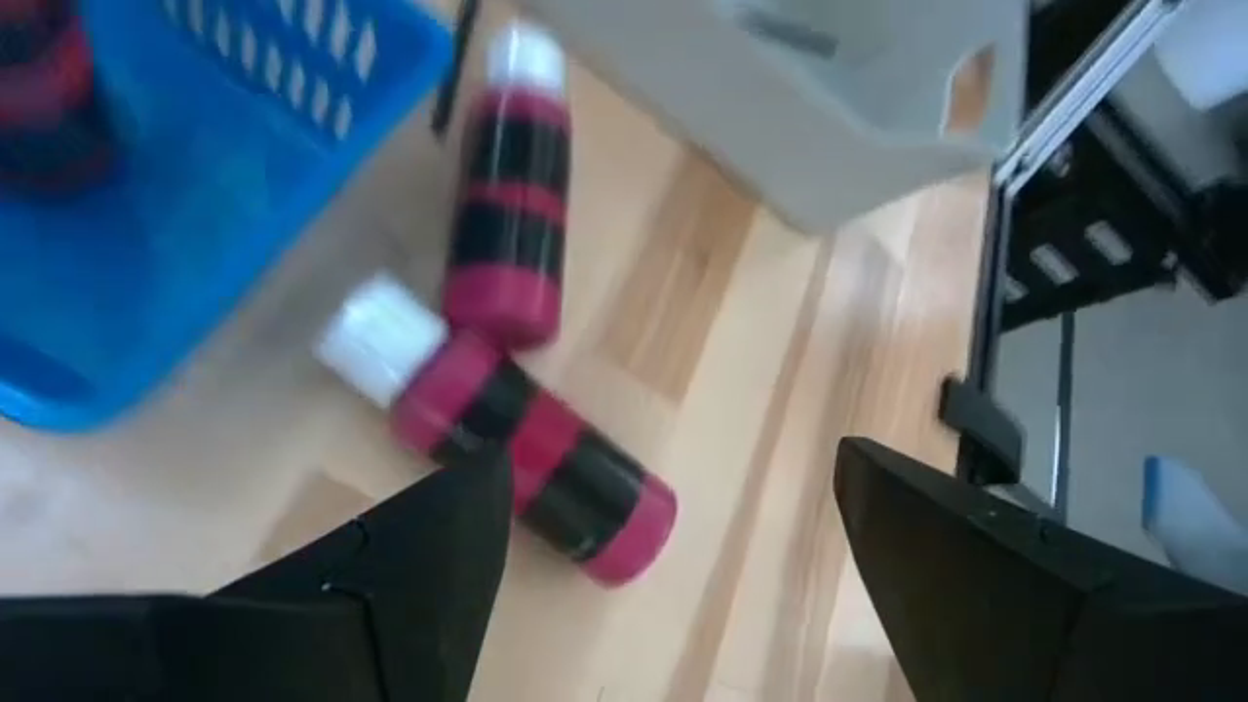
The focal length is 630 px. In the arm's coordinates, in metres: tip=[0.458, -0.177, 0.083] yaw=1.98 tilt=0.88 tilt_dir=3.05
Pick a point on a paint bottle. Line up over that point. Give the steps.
Paint bottle: pixel (465, 402)
Spot straight below the gripper: (551, 512)
Error right in the image ≈ -0.026 m
Error up in the image ≈ 0.024 m
Image right, in the arm's axes = (cos(yaw), sin(yaw)) = (cos(1.98), sin(1.98)) = (-0.398, 0.917)
Image up, in the arm's axes = (-sin(yaw), cos(yaw)) = (-0.917, -0.398)
Move = error right × image right + error up × image up = -0.026 × (-0.398, 0.917) + 0.024 × (-0.917, -0.398) = (-0.012, -0.033) m
New position = tip + move = (0.458, -0.177) + (-0.012, -0.033) = (0.446, -0.210) m
Length of the move = √((-0.012)² + (-0.033)²) = 0.035 m
Lined up to begin with (within 0.02 m)? 0.035 ≥ 0.02, so no
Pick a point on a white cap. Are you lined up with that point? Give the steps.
White cap: pixel (383, 338)
Spot straight below the gripper: (551, 512)
Error right in the image ≈ -0.045 m
Error up in the image ≈ 0.036 m
Image right, in the arm's axes = (cos(yaw), sin(yaw)) = (cos(1.98), sin(1.98)) = (-0.398, 0.917)
Image up, in the arm's axes = (-sin(yaw), cos(yaw)) = (-0.917, -0.398)
Move = error right × image right + error up × image up = -0.045 × (-0.398, 0.917) + 0.036 × (-0.917, -0.398) = (-0.015, -0.056) m
New position = tip + move = (0.458, -0.177) + (-0.015, -0.056) = (0.443, -0.233) m
Length of the move = √((-0.015)² + (-0.056)²) = 0.058 m
Lined up (within 0.02 m)? 0.058 ≥ 0.02, so no
